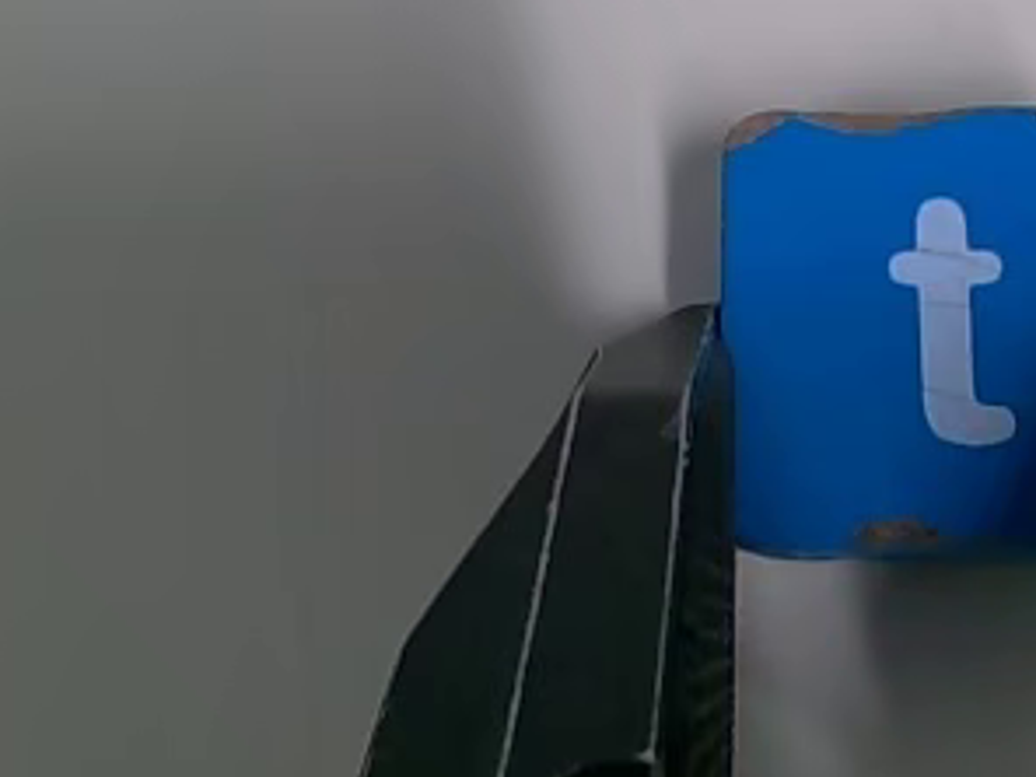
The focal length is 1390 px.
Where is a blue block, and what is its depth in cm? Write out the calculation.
Location: (946, 323)
Endpoints: (944, 117), (957, 551)
Size in the image = √((957 - 944)² + (551 - 117)²) = 434 px
True size ≈ 3.0 cm
Distance from the camera = focal length · true size / size in the image = 1390 · 3.0 / 434 = 9.6 cm
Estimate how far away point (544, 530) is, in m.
0.07
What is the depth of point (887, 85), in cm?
11.2
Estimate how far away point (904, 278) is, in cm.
9.6
